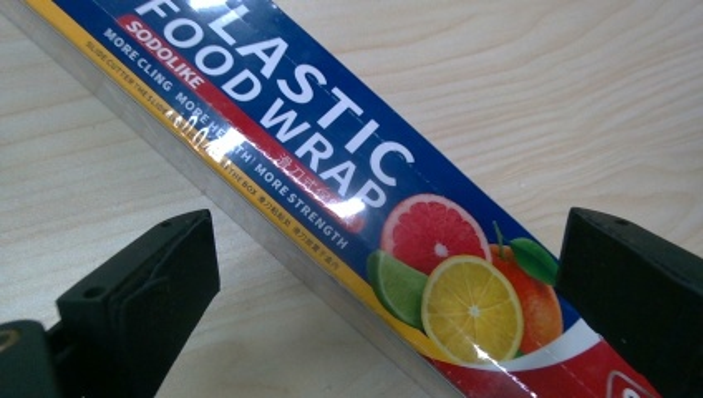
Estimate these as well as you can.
Input: Tell me how far into the scene the point at x=203, y=27 sits, measured from the camera. Tell me briefly.
Output: It's roughly 10.4 centimetres from the lens.
Input: Where along the depth axis is the point at x=629, y=350, counting from the camera? Tell me briefly.
Output: It's about 7.0 centimetres away.
Input: Estimate the distance from the camera to the point at x=155, y=93. Tell me briefly.
Output: The camera is 9.8 centimetres from the point at x=155, y=93.
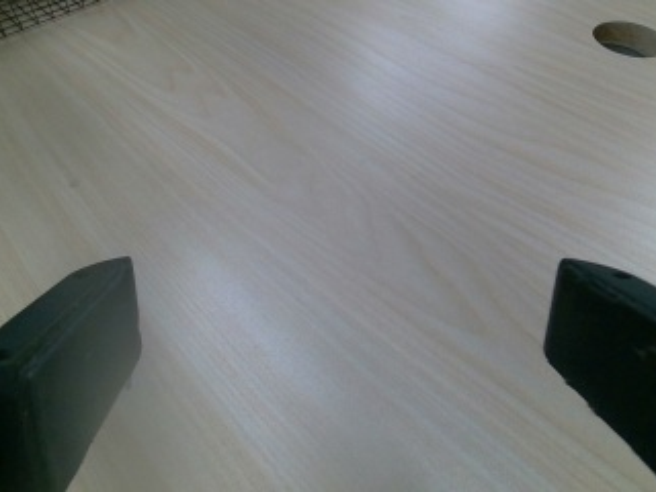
Input: Tell me how far into the scene the point at x=419, y=238 sits, measured from the camera. Tell me briefly.
Output: It's roughly 21.9 centimetres from the lens.
Input: Where along the depth axis is the point at x=468, y=201, counting from the camera? Tell me briefly.
Output: It's about 23.4 centimetres away.
Input: Estimate the distance from the camera to the point at x=636, y=417. Tell me briefly.
Output: The camera is 7.6 centimetres from the point at x=636, y=417.
